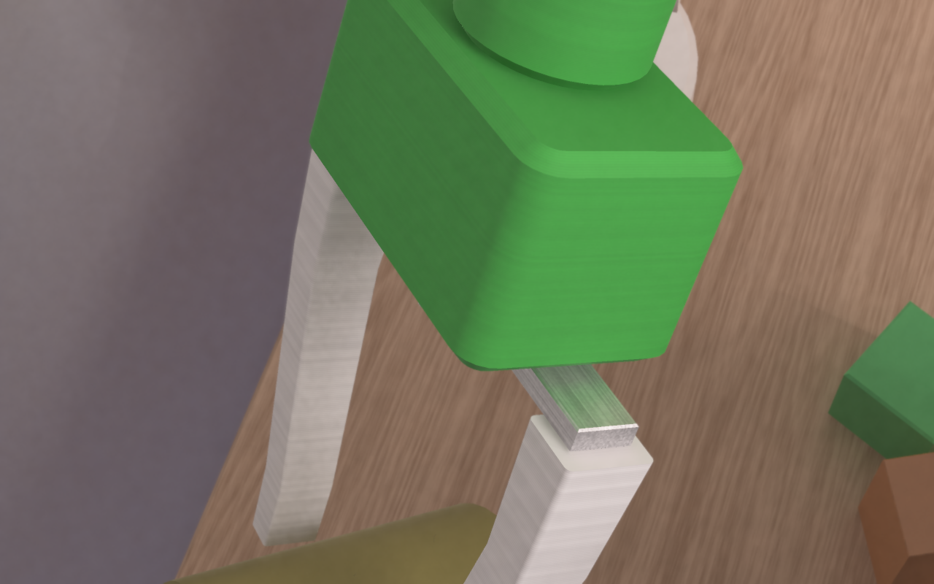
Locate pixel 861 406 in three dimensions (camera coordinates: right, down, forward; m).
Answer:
(0.164, 0.048, 0.768)

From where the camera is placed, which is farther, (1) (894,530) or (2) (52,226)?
(2) (52,226)

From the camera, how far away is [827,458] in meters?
0.789

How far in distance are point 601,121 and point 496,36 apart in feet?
0.089

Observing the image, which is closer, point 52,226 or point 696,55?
point 696,55

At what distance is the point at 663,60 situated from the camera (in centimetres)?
83.4

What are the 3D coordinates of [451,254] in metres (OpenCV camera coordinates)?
(-0.003, -0.008, 0.373)

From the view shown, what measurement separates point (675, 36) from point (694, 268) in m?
0.473

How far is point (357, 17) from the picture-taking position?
15.91 inches

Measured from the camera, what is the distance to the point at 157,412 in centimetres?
120.8

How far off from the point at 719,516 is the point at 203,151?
0.488 meters

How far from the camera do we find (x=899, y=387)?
75.4 cm

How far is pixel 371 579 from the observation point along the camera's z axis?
18.44 inches

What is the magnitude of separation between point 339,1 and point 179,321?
28.5 centimetres

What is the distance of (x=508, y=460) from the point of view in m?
0.792

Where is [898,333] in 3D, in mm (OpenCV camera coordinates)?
(178, 17, 764)

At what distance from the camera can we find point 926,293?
2.694 ft

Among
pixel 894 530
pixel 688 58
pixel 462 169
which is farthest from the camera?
pixel 688 58

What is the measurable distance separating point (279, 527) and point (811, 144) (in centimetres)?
43.1

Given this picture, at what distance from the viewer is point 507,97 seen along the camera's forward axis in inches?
14.26

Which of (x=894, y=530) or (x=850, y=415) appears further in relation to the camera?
(x=850, y=415)

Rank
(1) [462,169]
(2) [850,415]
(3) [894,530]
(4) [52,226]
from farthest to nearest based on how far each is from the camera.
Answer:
1. (4) [52,226]
2. (2) [850,415]
3. (3) [894,530]
4. (1) [462,169]
